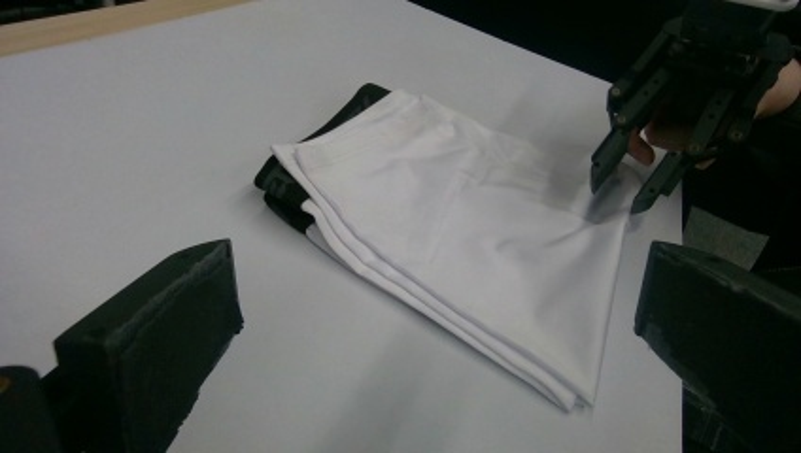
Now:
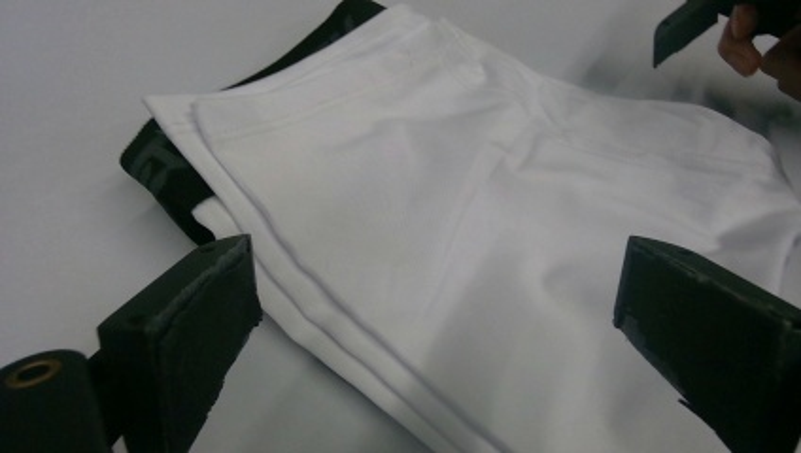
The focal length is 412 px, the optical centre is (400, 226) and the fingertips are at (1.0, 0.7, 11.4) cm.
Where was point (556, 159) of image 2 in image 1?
[501, 180]
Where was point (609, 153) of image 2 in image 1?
[535, 177]
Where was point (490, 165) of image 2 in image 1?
[460, 183]
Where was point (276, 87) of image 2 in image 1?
[332, 140]
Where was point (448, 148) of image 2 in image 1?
[434, 174]
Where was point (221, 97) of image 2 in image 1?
[306, 145]
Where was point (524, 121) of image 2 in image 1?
[481, 158]
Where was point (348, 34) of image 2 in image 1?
[368, 108]
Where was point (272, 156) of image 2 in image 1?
[331, 180]
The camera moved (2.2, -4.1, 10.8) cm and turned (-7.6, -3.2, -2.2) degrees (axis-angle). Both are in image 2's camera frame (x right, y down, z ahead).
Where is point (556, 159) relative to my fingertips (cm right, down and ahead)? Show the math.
Match in image 1: (501, 180)
Lens distortion: small
Without the rotation = (501, 180) rotated by (7.6, 3.2, 2.2) degrees = (531, 127)
Shift in y = 127 − 159 = -32 px
Pixels from centre = 127 − 226 = -99 px
Depth = (focal length × move down − pixels from centre × move ahead) / shift = (412 × (-4.1) − (-99) × 10.8) / (-32) = (-1689.2 − (-1069.2)) / (-32) = -620 / (-32) = 19.4 cm
Right of the camera = (x − centre x) × depth / focal length = (556 − 400) × 19.4 / 412 = 7.3 cm
Down from the camera = (y − centre y) × depth / focal length = (159 − 226) × 19.4 / 412 = -3.2 cm
From the fingertips = (right, down, depth) − fingertips = (7.3, -3.2, 19.4) − (1.0, 0.7, 11.4) = (6.3, -3.9, 8.0) cm
If I closed now, would that point be between the fingertips? no
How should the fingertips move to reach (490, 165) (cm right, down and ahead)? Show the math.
Match in image 1: (460, 183)
Lens distortion: small
Without the rotation = (460, 183) rotated by (7.6, 3.2, 2.2) degrees = (488, 129)
Shift in y = 129 − 165 = -36 px
Pixels from centre = 129 − 226 = -97 px
Depth = (focal length × move down − pixels from centre × move ahead) / shift = (412 × (-4.1) − (-97) × 10.8) / (-36) = (-1689.2 − (-1047.6)) / (-36) = -641.6 / (-36) = 17.8 cm
Right of the camera = (x − centre x) × depth / focal length = (490 − 400) × 17.8 / 412 = 3.9 cm
Down from the camera = (y − centre y) × depth / focal length = (165 − 226) × 17.8 / 412 = -2.6 cm
From the fingertips = (right, down, depth) − fingertips = (3.9, -2.6, 17.8) − (1.0, 0.7, 11.4) = (2.9, -3.3, 6.4) cm
If I closed now, would that point be between the fingertips? no
